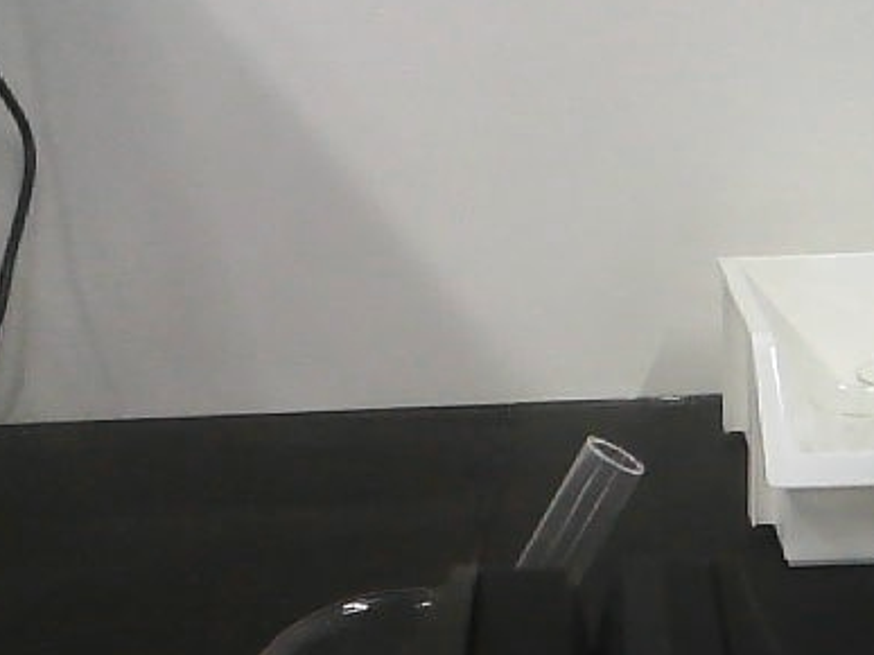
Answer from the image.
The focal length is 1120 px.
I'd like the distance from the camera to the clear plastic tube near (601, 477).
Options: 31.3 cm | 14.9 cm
31.3 cm
